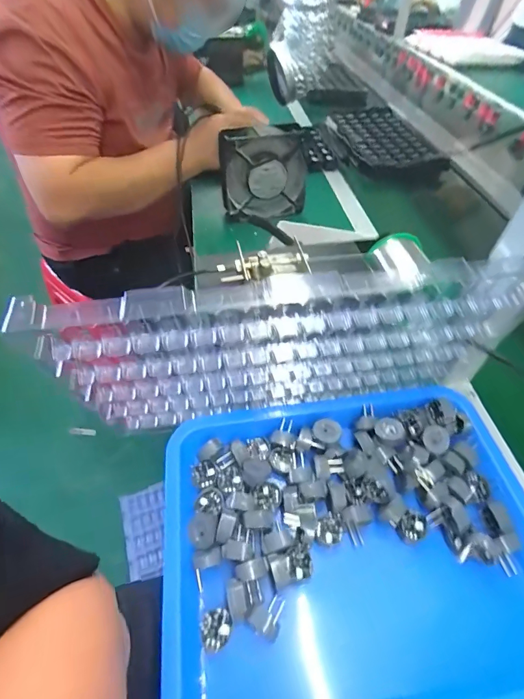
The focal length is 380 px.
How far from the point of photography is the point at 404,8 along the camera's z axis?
187.5 centimetres

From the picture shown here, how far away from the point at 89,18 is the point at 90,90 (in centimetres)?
11.6

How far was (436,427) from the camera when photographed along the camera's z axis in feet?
1.27

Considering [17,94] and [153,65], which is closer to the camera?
[17,94]

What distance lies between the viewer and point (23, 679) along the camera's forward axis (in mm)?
176

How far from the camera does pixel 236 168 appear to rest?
636mm

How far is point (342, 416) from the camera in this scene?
0.41 metres

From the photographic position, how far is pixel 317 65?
0.81 meters

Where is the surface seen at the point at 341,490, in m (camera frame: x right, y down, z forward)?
(0.077, 0.134, 0.364)

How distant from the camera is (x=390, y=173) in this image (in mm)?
897

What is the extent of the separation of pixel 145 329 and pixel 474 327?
27.4 cm

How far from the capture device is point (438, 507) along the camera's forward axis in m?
0.35

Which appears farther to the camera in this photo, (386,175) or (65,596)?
(386,175)

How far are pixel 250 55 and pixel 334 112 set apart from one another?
358 mm

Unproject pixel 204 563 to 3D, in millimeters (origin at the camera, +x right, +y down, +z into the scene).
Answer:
(-48, 180, 327)

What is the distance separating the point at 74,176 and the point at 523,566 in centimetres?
74.7

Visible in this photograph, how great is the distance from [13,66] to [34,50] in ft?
0.12

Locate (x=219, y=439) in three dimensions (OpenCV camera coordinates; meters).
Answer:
(-0.044, 0.094, 0.403)

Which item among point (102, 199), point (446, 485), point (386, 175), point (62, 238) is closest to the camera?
point (446, 485)

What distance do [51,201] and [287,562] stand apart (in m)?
0.64

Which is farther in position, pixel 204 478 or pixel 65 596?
pixel 204 478

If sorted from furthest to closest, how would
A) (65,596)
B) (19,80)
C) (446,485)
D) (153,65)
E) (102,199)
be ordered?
(153,65)
(102,199)
(19,80)
(446,485)
(65,596)

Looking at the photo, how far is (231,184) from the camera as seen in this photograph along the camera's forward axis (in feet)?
2.15
